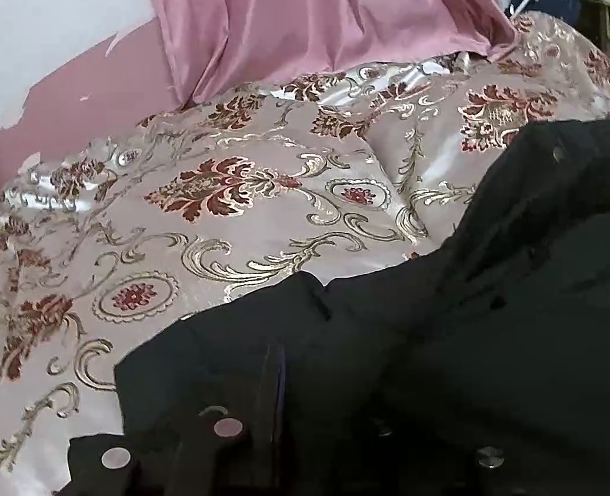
What distance separates the point at <41, 165> from the camera?
868 millimetres
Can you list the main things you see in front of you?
I see a shiny floral fabric, a dark garment with round metallic fasteners, and a pink cloth.
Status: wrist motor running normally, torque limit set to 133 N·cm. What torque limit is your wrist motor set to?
133 N·cm
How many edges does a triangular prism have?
Nine edges
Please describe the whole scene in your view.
A dark garment with a few round, shiny fasteners lies over a pale, glossy fabric patterned in gold and reddish brown. Behind it hangs a smooth pink cloth, next to a wall that is partly pink and partly white with a ragged edge between the colours.
